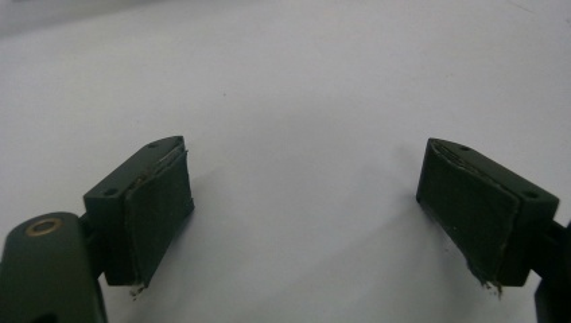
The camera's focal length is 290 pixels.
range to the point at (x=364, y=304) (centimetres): 8.6
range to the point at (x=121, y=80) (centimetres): 13.7
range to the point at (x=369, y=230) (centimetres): 9.8
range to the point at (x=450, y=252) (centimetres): 9.5
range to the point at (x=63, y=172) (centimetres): 10.9
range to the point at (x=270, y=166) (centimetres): 11.2
